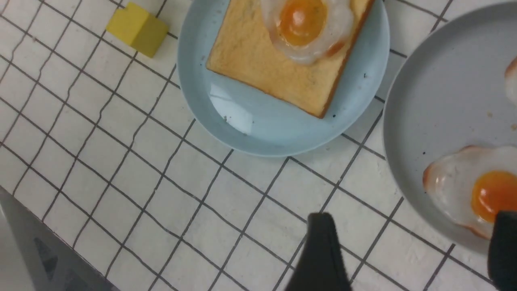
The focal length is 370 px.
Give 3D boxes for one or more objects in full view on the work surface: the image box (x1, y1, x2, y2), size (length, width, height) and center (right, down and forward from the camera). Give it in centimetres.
1. yellow block: [106, 2, 168, 57], [3.9, 3.6, 3.5], [-11.6, -11.3, 36.8] cm

